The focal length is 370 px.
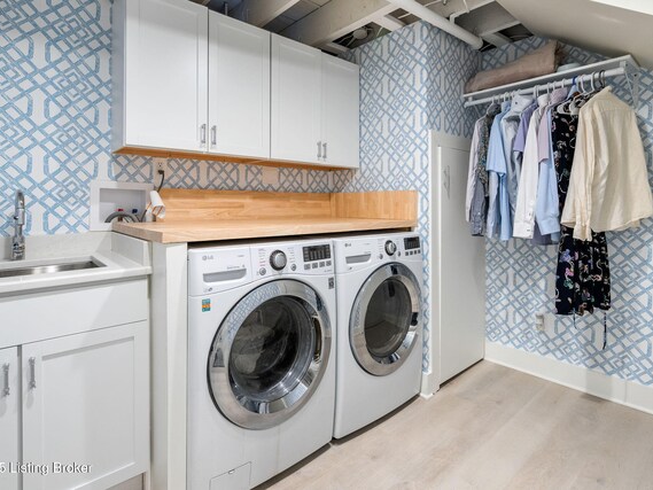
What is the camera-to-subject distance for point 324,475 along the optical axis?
168 centimetres

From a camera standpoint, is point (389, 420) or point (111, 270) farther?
point (389, 420)

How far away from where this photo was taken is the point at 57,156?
187cm

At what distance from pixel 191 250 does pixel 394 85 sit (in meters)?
1.80

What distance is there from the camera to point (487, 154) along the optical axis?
2315 mm

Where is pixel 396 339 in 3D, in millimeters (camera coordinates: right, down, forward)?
(418, 561, 2228)

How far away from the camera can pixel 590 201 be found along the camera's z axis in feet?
6.23

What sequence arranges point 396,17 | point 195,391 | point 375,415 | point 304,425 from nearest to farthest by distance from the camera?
1. point 195,391
2. point 304,425
3. point 375,415
4. point 396,17

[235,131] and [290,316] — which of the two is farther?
[235,131]

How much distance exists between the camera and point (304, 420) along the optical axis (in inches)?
67.6

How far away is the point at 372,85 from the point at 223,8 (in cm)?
110

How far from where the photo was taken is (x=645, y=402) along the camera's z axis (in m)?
2.20

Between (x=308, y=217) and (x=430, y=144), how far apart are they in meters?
1.00

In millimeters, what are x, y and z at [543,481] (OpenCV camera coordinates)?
(953, 1038, 1634)

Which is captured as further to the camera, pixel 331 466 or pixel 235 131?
pixel 235 131

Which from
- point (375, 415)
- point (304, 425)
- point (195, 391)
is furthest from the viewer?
point (375, 415)

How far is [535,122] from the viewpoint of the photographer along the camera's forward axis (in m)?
2.10

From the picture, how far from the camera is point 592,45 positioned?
213 centimetres

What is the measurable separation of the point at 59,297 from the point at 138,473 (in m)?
0.79

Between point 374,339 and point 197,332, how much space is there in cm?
105

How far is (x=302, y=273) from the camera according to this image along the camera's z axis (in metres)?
1.68

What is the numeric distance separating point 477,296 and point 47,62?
2970mm

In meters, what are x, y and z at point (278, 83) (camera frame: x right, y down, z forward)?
(-0.29, -0.98, 2.27)
